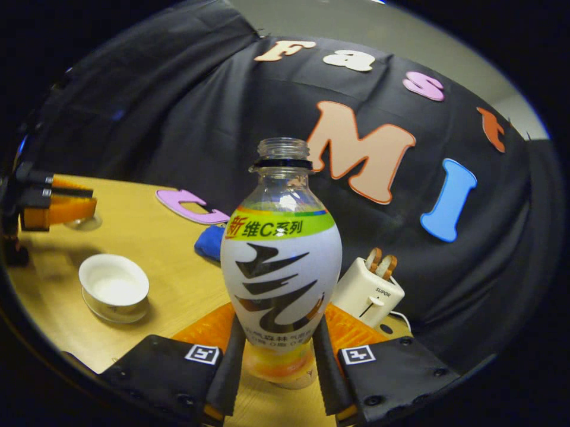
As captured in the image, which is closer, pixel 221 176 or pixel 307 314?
pixel 307 314

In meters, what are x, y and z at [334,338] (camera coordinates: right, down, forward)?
(0.027, 0.075, 0.079)

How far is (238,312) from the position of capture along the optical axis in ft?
0.280

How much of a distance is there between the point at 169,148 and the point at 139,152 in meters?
0.147

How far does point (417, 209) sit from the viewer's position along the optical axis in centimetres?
52.5

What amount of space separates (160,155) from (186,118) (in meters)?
0.182

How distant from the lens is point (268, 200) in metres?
0.081

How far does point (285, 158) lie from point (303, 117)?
59.6 centimetres

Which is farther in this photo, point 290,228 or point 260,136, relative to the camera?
point 260,136

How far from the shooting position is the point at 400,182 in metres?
0.538

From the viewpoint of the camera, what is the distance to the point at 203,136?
1.895 feet

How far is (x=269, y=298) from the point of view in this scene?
0.237 feet

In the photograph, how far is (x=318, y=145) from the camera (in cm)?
58.5

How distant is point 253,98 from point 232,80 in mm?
122

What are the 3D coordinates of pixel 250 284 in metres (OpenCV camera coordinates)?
(-0.014, 0.033, 0.073)

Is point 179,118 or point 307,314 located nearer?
point 307,314

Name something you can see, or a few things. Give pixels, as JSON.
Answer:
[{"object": "water bottle", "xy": [281, 261]}]

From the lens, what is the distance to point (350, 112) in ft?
1.773
